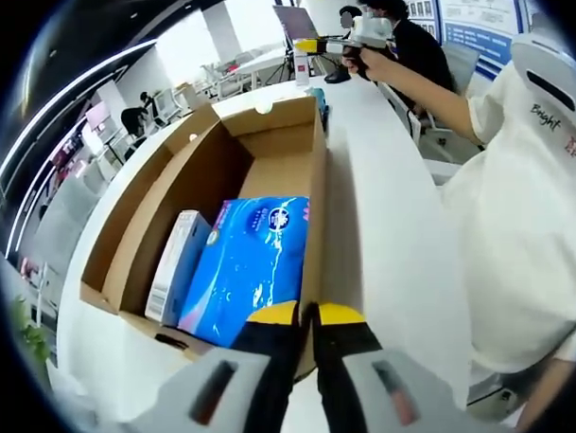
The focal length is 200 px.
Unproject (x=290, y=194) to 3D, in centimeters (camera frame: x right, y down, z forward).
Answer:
(0.4, -2.8, 25.2)

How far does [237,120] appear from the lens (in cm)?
27.6

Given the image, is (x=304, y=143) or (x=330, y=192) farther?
(x=304, y=143)

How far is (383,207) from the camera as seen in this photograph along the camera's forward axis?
0.211 metres

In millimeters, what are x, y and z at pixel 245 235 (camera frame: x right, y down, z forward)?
(-34, 15, 156)

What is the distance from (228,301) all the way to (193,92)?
14.675 ft

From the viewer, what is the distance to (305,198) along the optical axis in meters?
0.167

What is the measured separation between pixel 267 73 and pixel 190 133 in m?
2.379

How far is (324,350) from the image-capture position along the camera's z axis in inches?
2.64

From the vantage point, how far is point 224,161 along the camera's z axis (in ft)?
0.926

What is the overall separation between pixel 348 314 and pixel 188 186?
0.218m

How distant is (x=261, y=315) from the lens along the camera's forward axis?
9.0 cm

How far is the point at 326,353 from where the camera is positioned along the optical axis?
65 mm

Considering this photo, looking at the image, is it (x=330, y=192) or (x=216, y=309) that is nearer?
(x=216, y=309)

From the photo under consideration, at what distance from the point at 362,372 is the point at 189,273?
0.166m

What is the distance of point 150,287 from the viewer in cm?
15.1

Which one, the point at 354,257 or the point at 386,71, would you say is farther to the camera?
the point at 386,71
